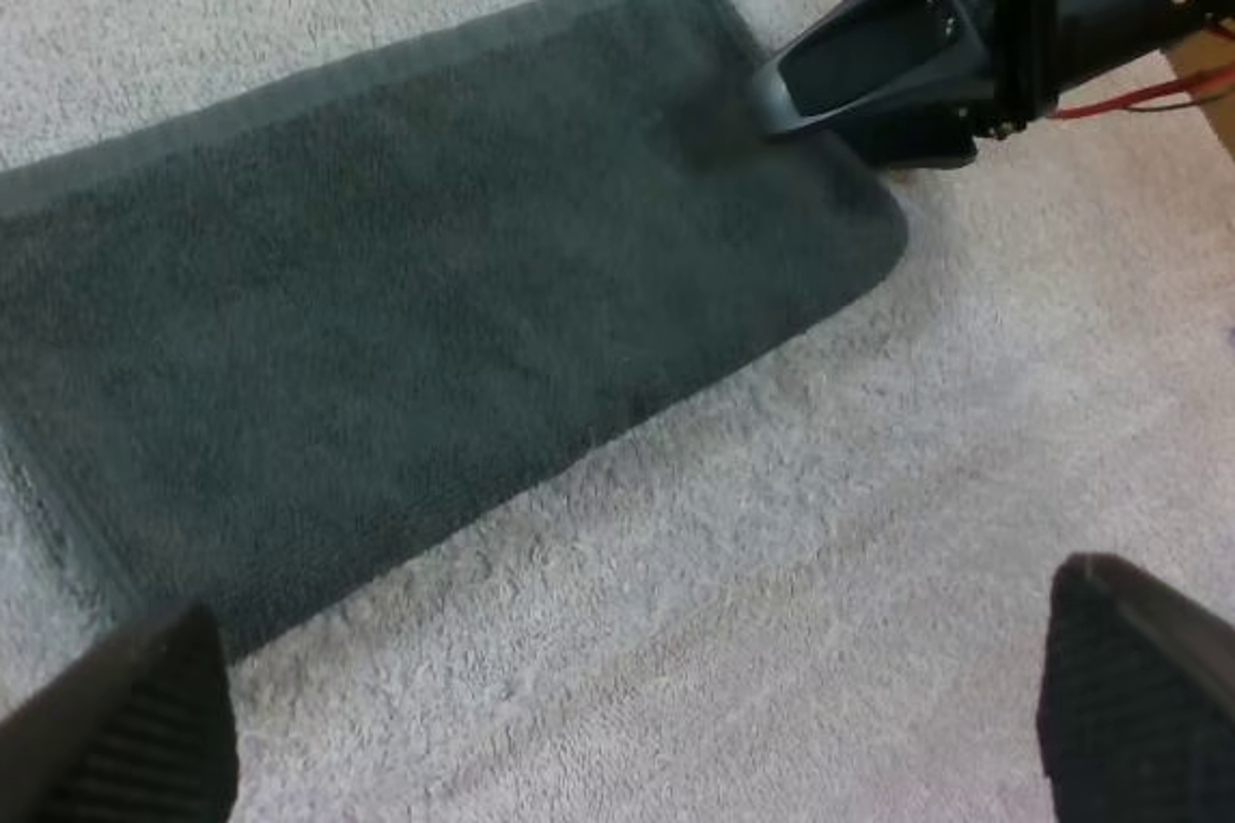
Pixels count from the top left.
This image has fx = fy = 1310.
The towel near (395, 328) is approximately 0.143 m in width.
